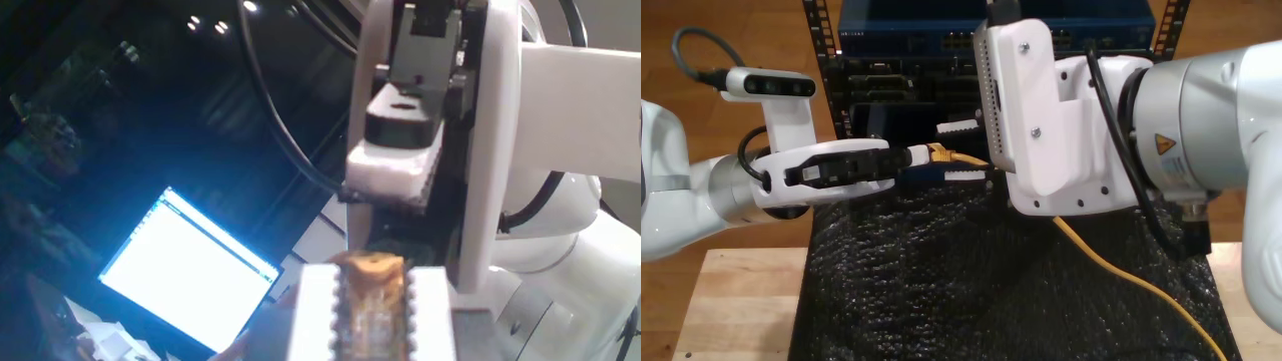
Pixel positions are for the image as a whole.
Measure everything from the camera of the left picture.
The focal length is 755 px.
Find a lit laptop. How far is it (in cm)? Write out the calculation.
Location: (192, 273)
Endpoints: (159, 316), (224, 230)
Size in pixels = √((224 - 159)² + (316 - 230)²) = 108 px
Physical size ≈ 27.5 cm
Depth = focal length × physical size / size in pixels = 755 × 27.5 / 108 = 192.2 cm
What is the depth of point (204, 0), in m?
2.471
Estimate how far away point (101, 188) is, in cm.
230.9
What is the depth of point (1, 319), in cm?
176.2
